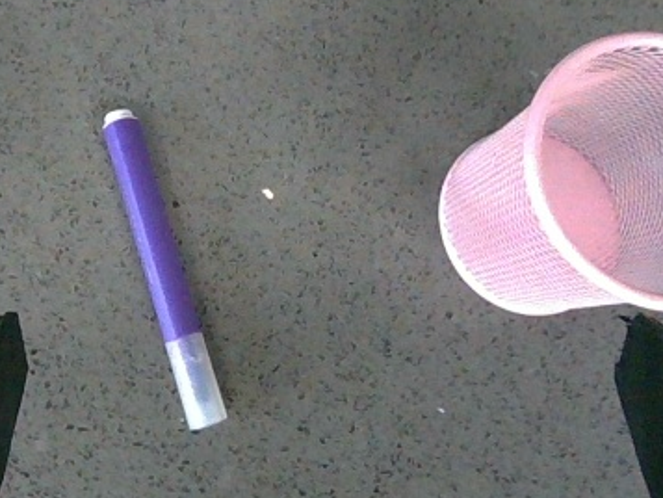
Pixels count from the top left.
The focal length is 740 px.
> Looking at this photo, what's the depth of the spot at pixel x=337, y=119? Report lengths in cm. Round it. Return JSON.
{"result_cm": 33}
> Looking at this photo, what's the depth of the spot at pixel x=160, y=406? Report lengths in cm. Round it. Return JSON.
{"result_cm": 29}
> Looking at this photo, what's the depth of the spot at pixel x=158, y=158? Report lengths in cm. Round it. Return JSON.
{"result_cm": 31}
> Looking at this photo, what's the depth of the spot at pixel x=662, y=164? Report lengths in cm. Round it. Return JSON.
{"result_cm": 29}
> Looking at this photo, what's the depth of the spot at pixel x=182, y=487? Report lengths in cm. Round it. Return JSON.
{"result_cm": 29}
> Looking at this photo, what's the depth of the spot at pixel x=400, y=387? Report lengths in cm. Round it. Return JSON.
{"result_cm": 31}
